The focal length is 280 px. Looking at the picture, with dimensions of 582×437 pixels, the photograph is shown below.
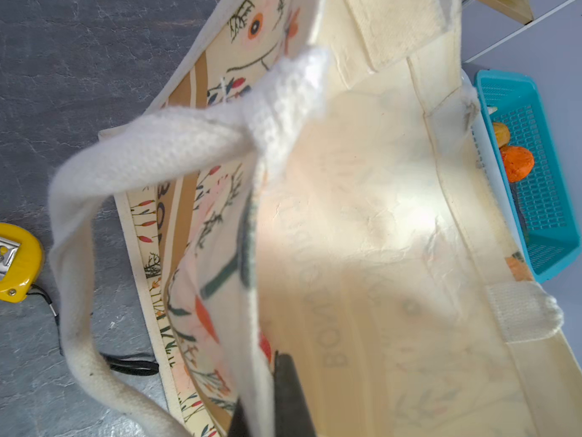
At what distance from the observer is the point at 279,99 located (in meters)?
0.06

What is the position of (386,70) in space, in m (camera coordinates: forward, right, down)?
(0.201, 0.064, -0.095)

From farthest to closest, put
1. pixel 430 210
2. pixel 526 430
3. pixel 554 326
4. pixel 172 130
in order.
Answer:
pixel 430 210 → pixel 554 326 → pixel 526 430 → pixel 172 130

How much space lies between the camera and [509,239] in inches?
10.62

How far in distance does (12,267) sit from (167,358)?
0.514 ft

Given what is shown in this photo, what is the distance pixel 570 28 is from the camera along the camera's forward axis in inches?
24.51

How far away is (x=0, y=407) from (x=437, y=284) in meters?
0.39

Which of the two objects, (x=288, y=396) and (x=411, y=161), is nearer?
(x=288, y=396)

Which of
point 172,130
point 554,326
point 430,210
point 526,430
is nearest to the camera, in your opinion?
point 172,130

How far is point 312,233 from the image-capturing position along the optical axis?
278 millimetres

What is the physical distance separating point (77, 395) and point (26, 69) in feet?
0.97

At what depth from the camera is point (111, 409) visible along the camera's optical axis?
0.25 m

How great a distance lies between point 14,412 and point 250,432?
292mm

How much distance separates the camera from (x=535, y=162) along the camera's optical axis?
0.67 metres

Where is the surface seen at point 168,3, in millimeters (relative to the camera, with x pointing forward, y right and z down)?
(342, -156, -256)

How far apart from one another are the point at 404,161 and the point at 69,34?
1.192 feet

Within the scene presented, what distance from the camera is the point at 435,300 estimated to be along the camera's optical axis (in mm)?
276

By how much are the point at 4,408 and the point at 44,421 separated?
3.2 centimetres

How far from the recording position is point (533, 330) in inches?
9.58

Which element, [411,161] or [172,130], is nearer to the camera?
[172,130]

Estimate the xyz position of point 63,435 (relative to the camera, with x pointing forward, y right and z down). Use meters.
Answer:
(0.233, -0.200, 0.178)

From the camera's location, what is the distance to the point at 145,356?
275mm
